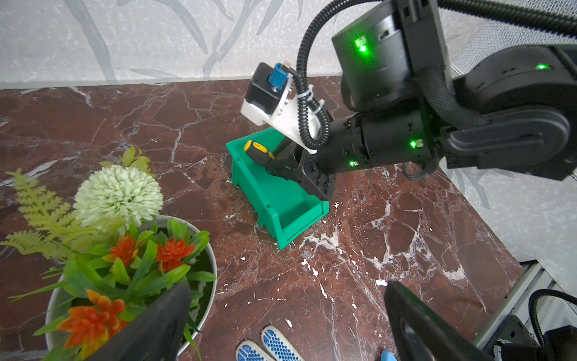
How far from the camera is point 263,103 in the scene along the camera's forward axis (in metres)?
0.193

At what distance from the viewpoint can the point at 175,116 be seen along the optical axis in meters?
0.429

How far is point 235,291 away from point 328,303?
0.500ft

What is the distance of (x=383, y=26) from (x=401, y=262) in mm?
412

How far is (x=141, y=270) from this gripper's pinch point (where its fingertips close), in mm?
104

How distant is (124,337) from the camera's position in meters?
0.062

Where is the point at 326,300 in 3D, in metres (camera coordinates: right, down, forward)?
(0.065, 0.187, 0.335)

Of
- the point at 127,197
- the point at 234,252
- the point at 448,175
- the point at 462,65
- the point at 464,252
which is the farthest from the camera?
the point at 448,175

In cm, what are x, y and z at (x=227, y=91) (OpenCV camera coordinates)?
(-15.2, -20.5, 50.8)

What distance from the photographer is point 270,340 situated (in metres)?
0.284

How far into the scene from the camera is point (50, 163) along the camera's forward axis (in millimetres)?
319

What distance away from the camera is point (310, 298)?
0.330m

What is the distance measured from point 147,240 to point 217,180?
218mm

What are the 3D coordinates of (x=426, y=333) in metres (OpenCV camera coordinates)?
(0.047, 0.049, 0.068)

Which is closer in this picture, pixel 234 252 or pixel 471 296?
pixel 234 252

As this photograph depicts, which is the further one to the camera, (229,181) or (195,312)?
(229,181)

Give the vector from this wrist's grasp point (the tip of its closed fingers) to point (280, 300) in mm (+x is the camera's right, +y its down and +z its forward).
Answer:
(-10, 127, 222)

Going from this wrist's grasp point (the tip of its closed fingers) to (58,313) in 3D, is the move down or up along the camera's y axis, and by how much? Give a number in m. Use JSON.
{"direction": "down", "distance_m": 0.051}

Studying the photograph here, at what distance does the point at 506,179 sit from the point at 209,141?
0.758 meters

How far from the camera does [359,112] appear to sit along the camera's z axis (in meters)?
0.201

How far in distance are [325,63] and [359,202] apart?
1.570ft

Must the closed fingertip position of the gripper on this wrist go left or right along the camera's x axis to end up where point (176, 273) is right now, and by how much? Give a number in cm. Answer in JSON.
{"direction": "left", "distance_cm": 7.9}

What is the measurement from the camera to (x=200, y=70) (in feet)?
1.711

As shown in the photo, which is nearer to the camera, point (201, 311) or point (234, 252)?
point (201, 311)

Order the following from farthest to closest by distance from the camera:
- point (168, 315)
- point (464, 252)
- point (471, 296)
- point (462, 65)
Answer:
point (462, 65) > point (464, 252) > point (471, 296) > point (168, 315)

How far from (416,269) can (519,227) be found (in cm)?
38.2

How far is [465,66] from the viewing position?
0.560 m
